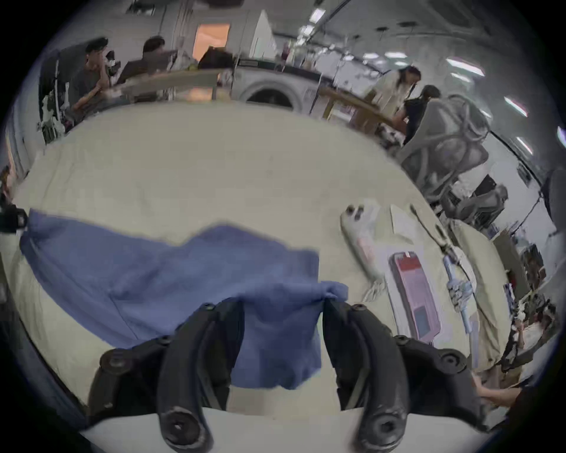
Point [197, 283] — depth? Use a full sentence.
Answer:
Looking through the camera, point [197, 283] is about 5.8 in away.
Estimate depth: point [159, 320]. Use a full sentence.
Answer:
In camera coordinates, point [159, 320] has a depth of 4.3 in.
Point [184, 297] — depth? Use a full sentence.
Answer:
The depth of point [184, 297] is 5.3 in.
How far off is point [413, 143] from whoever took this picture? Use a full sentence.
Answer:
The depth of point [413, 143] is 27.3 in.
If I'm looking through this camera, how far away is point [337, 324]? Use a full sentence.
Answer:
From where the picture was taken, point [337, 324] is about 3.2 in away.
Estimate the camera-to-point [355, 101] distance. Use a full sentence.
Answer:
The estimated depth of point [355, 101] from the camera is 35.7 in.
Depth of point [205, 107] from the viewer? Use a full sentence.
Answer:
From the lens, point [205, 107] is about 22.4 in away.
